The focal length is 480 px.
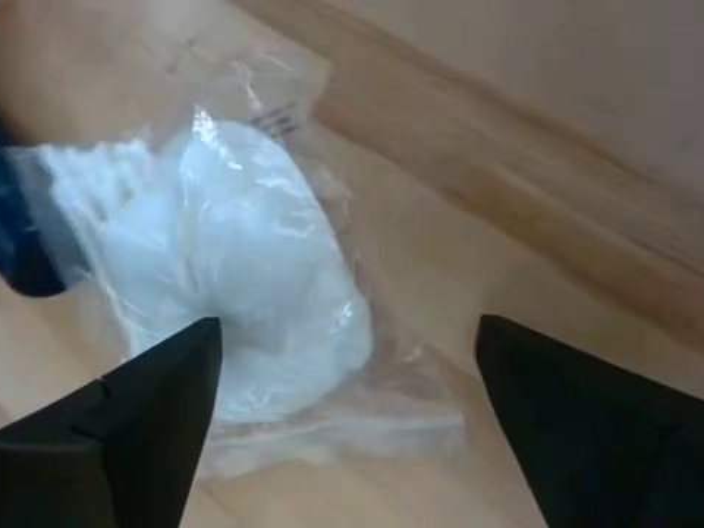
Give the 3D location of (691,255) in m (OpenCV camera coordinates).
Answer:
(0.064, -0.002, 0.094)

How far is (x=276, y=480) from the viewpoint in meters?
0.14

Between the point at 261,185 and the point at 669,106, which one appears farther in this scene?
the point at 261,185

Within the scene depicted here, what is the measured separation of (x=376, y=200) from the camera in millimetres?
112

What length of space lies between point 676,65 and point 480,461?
92mm

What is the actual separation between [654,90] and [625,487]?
0.07 metres

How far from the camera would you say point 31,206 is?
134mm

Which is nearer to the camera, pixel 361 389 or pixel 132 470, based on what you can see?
pixel 132 470

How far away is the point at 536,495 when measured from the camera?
9.0 cm

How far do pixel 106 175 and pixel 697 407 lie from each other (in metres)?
0.14

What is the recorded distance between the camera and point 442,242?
4.30 inches

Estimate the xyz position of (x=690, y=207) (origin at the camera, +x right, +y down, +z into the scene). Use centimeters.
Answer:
(6.2, -1.0, 9.3)

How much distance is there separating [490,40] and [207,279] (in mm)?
86

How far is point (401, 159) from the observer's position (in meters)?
0.11

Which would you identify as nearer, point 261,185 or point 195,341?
point 195,341

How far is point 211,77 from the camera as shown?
119 millimetres

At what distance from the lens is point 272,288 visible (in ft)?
0.40
